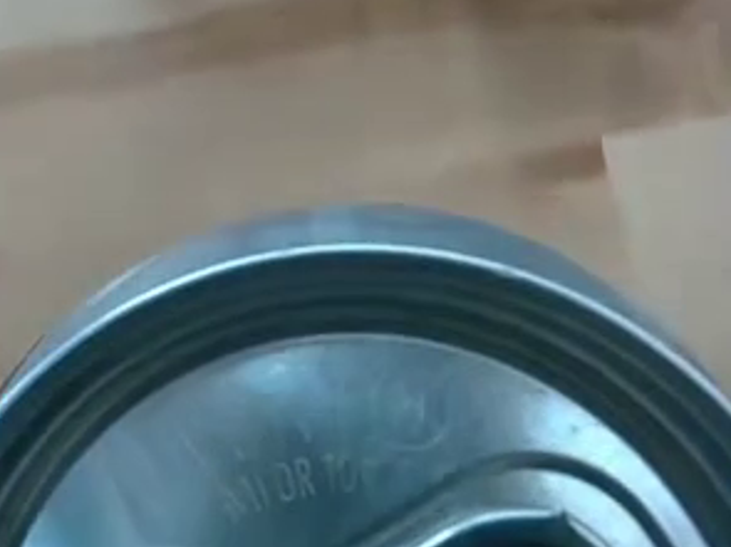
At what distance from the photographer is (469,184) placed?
18.7 centimetres

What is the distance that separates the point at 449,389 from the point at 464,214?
0.121 metres

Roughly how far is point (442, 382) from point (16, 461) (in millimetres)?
36

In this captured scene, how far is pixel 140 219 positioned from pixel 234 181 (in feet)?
0.074

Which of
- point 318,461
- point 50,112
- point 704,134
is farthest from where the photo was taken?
point 704,134

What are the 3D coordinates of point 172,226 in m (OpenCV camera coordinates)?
(-0.043, -0.010, 0.174)

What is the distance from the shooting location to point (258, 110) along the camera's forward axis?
0.598 ft

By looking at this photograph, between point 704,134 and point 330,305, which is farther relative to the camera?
point 704,134

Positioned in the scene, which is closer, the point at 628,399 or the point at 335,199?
the point at 628,399

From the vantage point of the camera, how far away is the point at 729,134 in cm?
19.9

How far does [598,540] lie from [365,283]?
0.028m

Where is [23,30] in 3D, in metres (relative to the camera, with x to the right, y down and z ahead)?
(-0.079, -0.056, 0.177)

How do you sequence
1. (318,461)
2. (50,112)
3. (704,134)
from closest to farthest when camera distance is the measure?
(318,461) < (50,112) < (704,134)

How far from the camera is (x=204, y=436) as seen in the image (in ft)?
0.212

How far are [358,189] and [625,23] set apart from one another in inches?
3.11

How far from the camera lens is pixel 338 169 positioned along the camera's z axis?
0.182 metres

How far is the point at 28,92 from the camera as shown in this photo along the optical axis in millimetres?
174

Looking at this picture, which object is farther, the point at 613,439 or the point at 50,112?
the point at 50,112

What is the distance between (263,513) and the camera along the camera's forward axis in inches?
2.47

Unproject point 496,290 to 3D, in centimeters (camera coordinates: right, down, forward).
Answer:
(1.1, 0.1, 7.0)

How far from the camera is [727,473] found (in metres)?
0.075

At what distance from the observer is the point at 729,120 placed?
0.657 ft

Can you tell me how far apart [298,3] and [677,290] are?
110 millimetres
